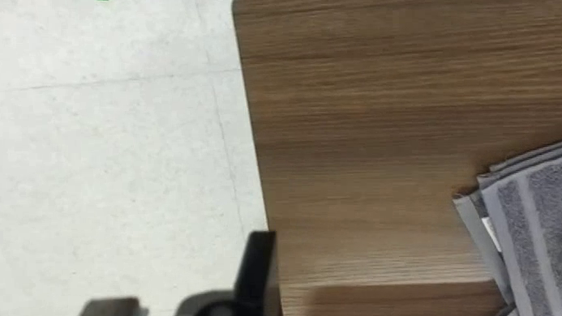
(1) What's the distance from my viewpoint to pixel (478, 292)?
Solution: 0.55 metres
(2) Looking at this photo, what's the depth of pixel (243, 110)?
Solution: 1.32 metres
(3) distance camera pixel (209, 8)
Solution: 1.24 metres
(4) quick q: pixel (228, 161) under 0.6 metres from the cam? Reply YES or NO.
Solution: NO
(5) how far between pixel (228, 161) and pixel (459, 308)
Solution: 0.88 metres
